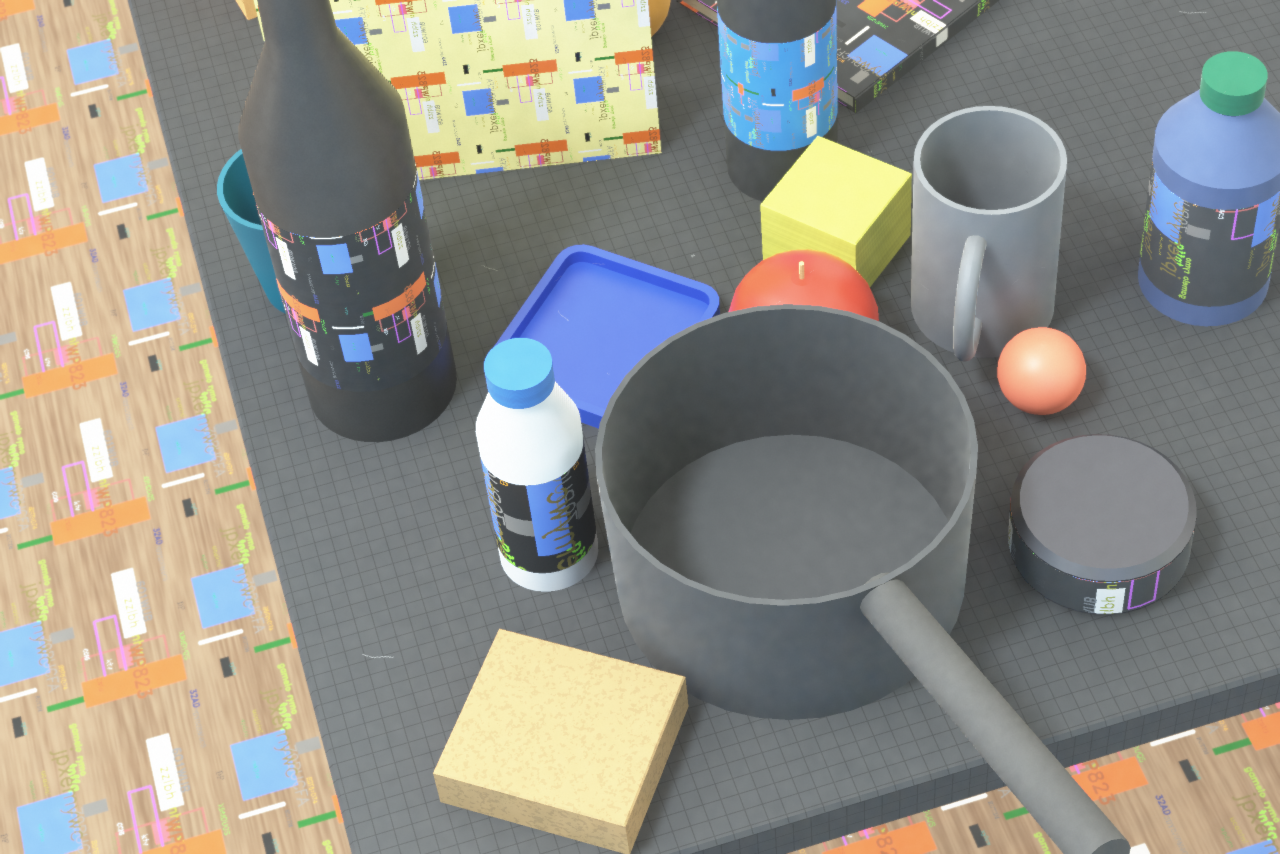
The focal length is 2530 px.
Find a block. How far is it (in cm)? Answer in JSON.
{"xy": [839, 208], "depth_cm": 127.7}
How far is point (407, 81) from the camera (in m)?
1.318
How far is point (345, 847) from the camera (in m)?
2.196
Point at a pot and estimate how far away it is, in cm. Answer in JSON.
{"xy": [811, 508], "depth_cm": 121.4}
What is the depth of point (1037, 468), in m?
1.181
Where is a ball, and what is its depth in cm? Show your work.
Position in the image: (1041, 371)
Edges: (998, 371), (1085, 371)
Size in the image = 1085 − 998 = 87 px
Actual size ≈ 4.2 cm
Depth = focal length × actual size / size in the image = 2530 × 4.2 / 87 = 122.1 cm
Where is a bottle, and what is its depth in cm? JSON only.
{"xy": [1214, 198], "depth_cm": 120.2}
